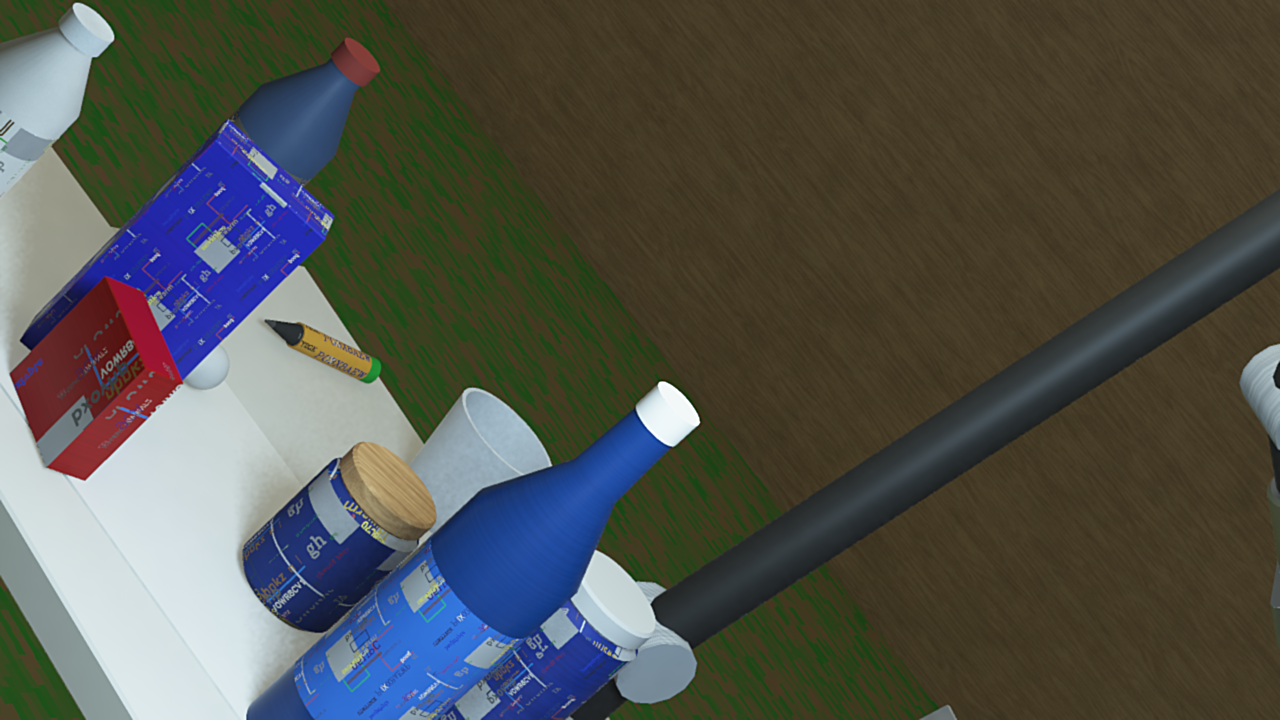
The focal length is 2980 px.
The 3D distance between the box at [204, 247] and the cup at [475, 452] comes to 0.3 m.
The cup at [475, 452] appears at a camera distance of 2.0 m.
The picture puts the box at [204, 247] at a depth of 1.7 m.
